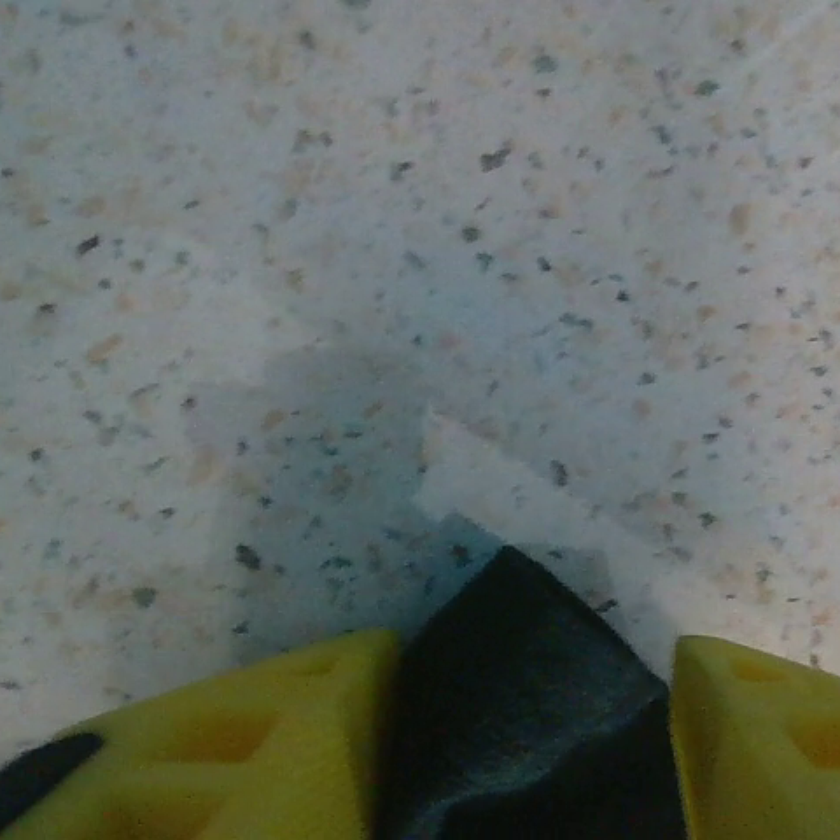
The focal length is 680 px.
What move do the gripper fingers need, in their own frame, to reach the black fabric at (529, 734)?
0 millimetres to the left, 0 millimetres down, 10 millimetres back

